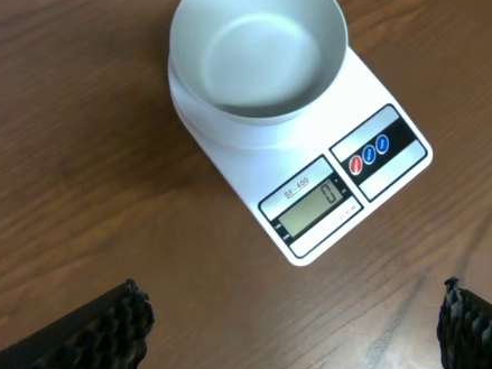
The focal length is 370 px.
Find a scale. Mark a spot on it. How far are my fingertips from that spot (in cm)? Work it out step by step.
Where the fingertips would meet: at (294, 308), depth: about 9.5 cm
Scale: at (315, 162), depth: about 29.4 cm
Ahead = object depth - fingertip depth = 29.4 - 9.5 = 19.9 cm
Right of the fingertips: about 1.5 cm
Down from the fingertips: about -4.8 cm
Total distance = sqrt(ahead^2 + right^2 + down^2) = sqrt(19.9^2 + 1.5^2 + (-4.8)^2) = 20.5 cm
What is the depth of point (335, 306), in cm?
29.3
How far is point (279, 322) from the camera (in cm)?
28.9
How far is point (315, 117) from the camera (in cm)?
29.6
